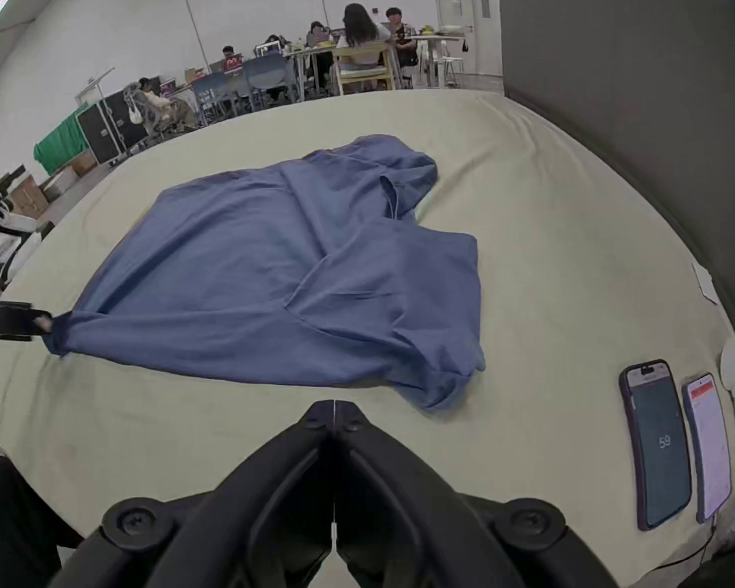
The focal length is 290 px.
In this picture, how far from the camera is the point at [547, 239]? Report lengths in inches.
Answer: 13.5 in
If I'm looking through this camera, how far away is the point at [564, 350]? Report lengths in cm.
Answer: 23.9 cm
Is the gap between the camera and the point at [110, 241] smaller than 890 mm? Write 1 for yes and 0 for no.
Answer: 1
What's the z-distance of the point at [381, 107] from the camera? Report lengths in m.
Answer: 0.824 m
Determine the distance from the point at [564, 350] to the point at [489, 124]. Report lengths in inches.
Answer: 26.6 in
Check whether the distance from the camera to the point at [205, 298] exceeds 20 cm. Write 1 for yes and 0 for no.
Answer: 1
